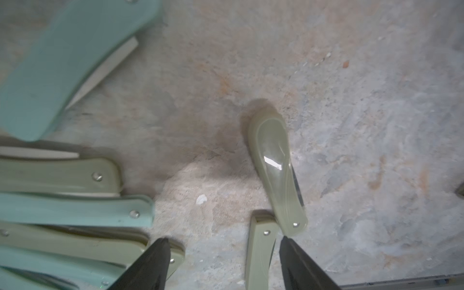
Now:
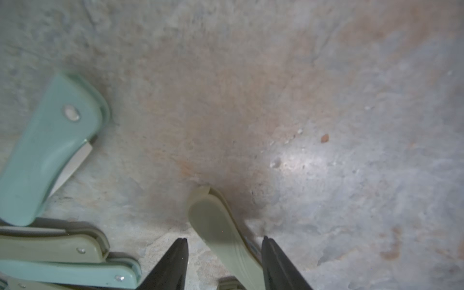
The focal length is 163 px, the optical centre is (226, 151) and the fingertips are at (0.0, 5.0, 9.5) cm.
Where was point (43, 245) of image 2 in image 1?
[51, 168]
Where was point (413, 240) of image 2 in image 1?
[392, 169]
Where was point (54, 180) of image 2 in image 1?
[82, 82]
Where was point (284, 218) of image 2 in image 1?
[301, 146]
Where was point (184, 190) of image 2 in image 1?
[219, 110]
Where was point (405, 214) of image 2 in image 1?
[390, 144]
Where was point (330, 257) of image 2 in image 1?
[331, 188]
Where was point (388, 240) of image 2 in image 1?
[375, 170]
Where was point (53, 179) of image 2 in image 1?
[81, 81]
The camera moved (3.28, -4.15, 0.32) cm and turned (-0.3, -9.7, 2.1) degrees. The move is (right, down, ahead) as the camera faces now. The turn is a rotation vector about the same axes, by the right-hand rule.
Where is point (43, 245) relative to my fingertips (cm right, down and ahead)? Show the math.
Match in image 1: (51, 168)
Lens distortion: small
Without the rotation = (51, 168) rotated by (0.3, 9.7, -2.1) degrees = (102, 170)
Disparity in y = 170 - 245 = -75 px
Pixels from centre = 170 - 151 = 19 px
Depth = (focal length × move down - pixels from centre × move ahead) / disparity = (163 × (-4.15) - 19 × 0.32) / (-75) = (-676.45 - 6.08) / (-75) = -682.53 / (-75) = 9.1 cm
Right of the camera ≈ -10.3 cm
Down from the camera ≈ 4.9 cm
Offset = (right, down, depth) - fingertips = (-10.3, 4.9, 9.1) - (0.0, 5.0, 9.5) = (-10.3, -0.1, -0.4) cm
Would the fingertips close on that exact spot? no
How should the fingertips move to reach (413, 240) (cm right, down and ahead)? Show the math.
Match in image 1: (392, 169)
Lens distortion: small
Without the rotation = (392, 169) rotated by (0.3, 9.7, -2.1) degrees = (461, 164)
Disparity in y = 164 - 240 = -76 px
Pixels from centre = 164 - 151 = 13 px
Depth = (focal length × move down - pixels from centre × move ahead) / disparity = (163 × (-4.15) - 13 × 0.32) / (-76) = (-676.45 - 4.16) / (-76) = -680.61 / (-76) = 9.0 cm
Right of the camera ≈ 10.5 cm
Down from the camera ≈ 4.6 cm
Offset = (right, down, depth) - fingertips = (10.5, 4.6, 9.0) - (0.0, 5.0, 9.5) = (10.5, -0.4, -0.5) cm
Would the fingertips close on that exact spot? no
